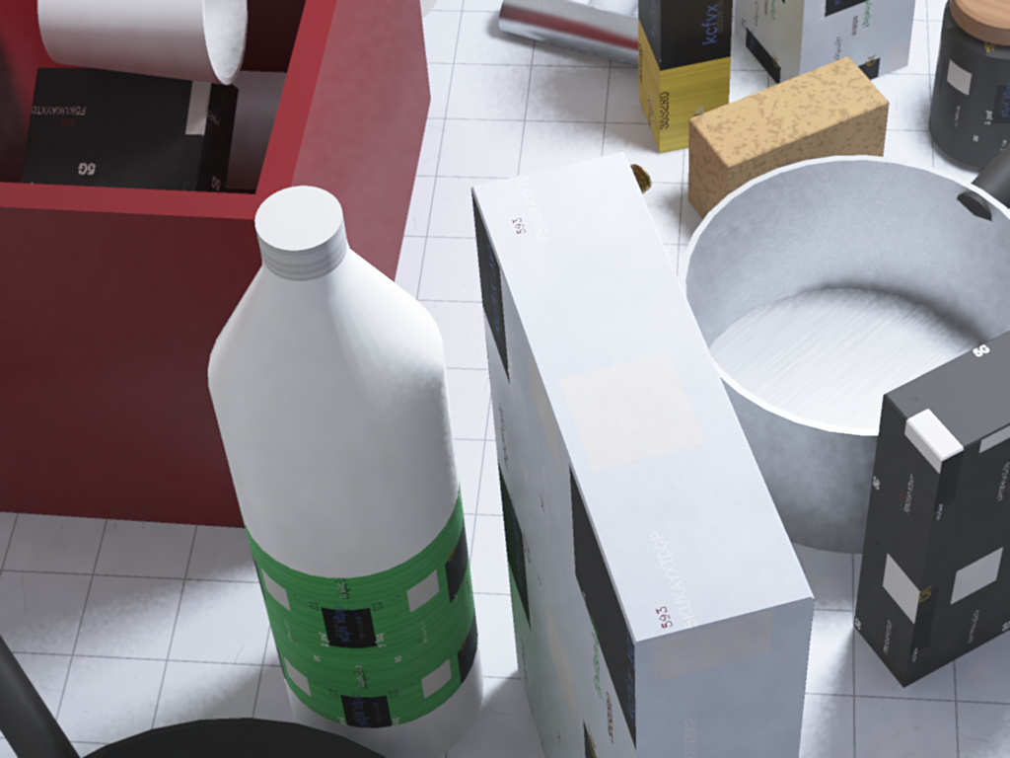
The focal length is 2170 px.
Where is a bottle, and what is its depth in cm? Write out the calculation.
Pixel: (349, 487)
Endpoints: (235, 488), (456, 461)
Apparent span = sqrt((456 - 235)^2 + (488 - 461)^2) = 223 px
Physical span: about 8.5 cm
Depth = focal length * physical span / apparent span = 2170 * 8.5 / 223 = 82.7 cm
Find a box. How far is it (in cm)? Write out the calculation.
Pixel: (128, 130)
Endpoints: (29, 123), (232, 137)
Apparent span = sqrt((232 - 29)^2 + (137 - 123)^2) = 203 px
Physical span: about 10.0 cm
Depth = focal length * physical span / apparent span = 2170 * 10.0 / 203 = 106.9 cm
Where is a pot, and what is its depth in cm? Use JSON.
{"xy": [842, 314], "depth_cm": 110.4}
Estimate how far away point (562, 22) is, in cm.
122.6
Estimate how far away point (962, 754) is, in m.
0.948
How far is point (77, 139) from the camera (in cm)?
104.3
